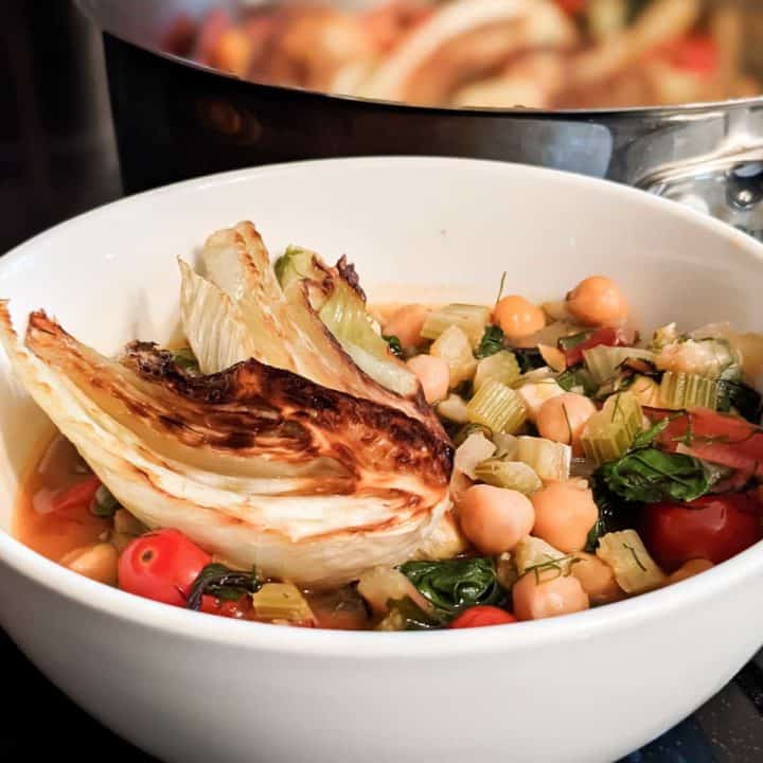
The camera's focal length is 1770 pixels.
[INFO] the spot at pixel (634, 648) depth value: 26.3 cm
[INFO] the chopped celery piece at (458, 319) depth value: 38.3 cm
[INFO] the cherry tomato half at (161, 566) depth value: 29.6 cm
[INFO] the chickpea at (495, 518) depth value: 31.6 cm
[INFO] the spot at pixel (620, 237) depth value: 38.8 cm
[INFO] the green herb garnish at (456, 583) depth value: 31.2 cm
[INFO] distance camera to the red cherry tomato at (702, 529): 31.7 cm
